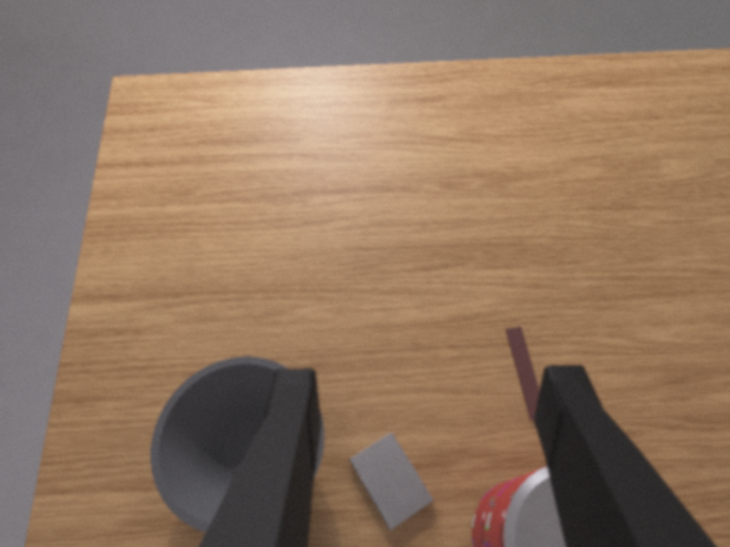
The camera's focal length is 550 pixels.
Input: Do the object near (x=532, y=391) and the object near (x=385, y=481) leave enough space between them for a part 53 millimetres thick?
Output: Yes.
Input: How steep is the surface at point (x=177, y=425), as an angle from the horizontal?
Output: About 61 degrees.
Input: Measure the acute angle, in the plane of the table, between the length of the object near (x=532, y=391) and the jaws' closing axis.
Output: About 81 degrees.
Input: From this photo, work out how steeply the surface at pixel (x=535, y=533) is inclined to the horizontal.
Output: About 0 degrees.
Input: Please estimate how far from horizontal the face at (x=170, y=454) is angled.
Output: About 61 degrees.
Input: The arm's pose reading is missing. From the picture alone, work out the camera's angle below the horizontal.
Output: About 65 degrees.
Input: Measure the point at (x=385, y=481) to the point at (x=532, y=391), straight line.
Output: About 117 millimetres.
